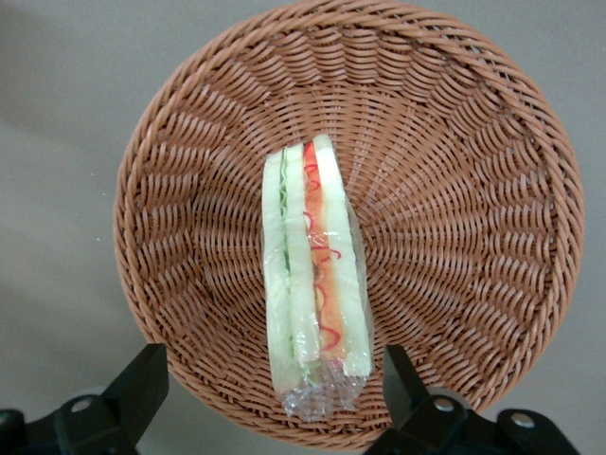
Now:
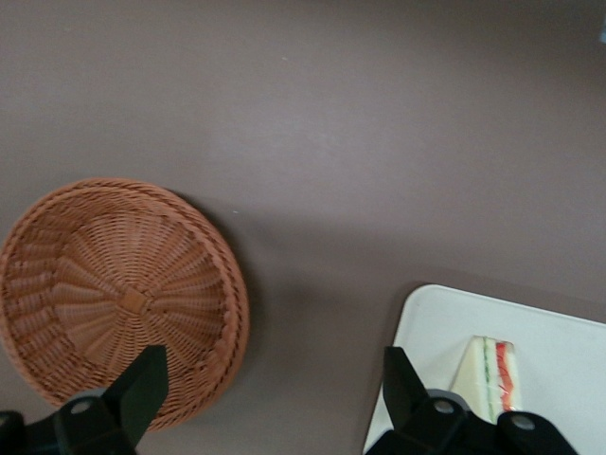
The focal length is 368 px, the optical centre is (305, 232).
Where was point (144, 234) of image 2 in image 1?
[375, 131]
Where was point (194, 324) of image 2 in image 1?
[421, 293]
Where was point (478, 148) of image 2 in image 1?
out of view
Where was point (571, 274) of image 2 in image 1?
out of view
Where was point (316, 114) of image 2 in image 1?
out of view
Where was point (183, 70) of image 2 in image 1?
out of view
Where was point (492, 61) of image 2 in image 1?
out of view
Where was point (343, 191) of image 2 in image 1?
out of view
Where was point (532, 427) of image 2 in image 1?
on the gripper
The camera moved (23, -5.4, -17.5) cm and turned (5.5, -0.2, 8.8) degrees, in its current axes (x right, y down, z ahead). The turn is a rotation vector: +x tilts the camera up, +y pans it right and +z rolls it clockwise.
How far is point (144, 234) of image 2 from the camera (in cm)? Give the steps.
In image 1: (375, 131)
Lens distortion: small
Without the rotation = (375, 131) rotated by (-5.5, 0.2, -8.8) degrees = (361, 159)
Disparity in x = 361 - 144 = 217 px
Pixels from centre = 361 - 305 = 56 px
Depth = (focal length * move right - pixels from centre * move ahead) / disparity = (368 * 23 - 56 * (-17.5)) / 217 = (8464 - (-980)) / 217 = 9444 / 217 = 43.5 cm
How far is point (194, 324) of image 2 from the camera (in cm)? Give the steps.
In image 1: (421, 293)
Lens distortion: small
Without the rotation = (421, 293) rotated by (-5.5, 0.2, -8.8) degrees = (435, 311)
Disparity in x = 435 - 194 = 241 px
Pixels from centre = 435 - 305 = 130 px
Depth = (focal length * move right - pixels from centre * move ahead) / disparity = (368 * 23 - 130 * (-17.5)) / 241 = (8464 - (-2275)) / 241 = 10739 / 241 = 44.6 cm
